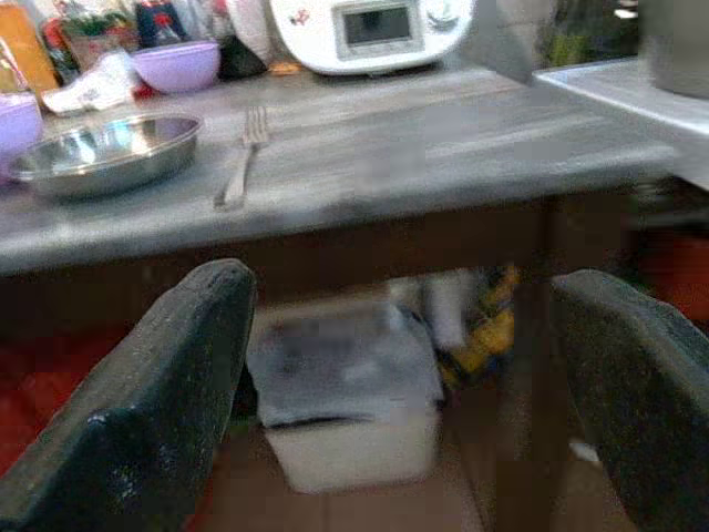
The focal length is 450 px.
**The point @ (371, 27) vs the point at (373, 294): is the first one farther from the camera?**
no

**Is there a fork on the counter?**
Yes, a fork is lying on the counter.

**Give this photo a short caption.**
Gripper facing a cluttered kitchen counter

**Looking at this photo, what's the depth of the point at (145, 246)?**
about 29.6 centimetres

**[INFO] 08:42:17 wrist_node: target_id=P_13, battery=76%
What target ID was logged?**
The logged target ID is P_13.

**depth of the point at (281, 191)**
about 31.3 centimetres

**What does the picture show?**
A blurry view past two dark gripper fingers shows a grey countertop with a fork, a shiny metal dish, purple bowls and a white device with a display, and a pale bin below.

